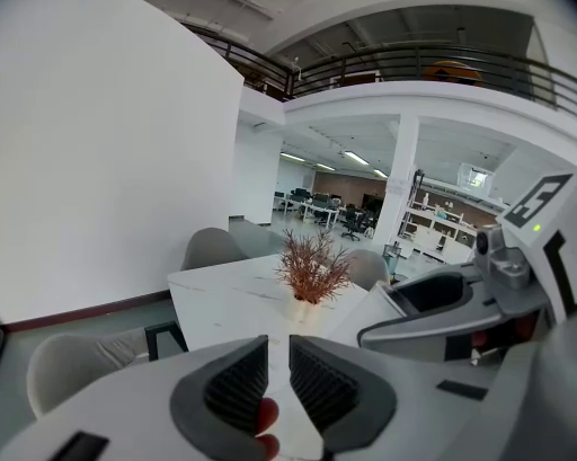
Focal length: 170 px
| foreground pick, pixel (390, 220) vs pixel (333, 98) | pixel (390, 220) |
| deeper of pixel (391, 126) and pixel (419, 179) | pixel (391, 126) |
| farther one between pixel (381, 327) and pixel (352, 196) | pixel (352, 196) |
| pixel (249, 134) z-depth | 3.94m |
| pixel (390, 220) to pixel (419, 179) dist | 0.65m |
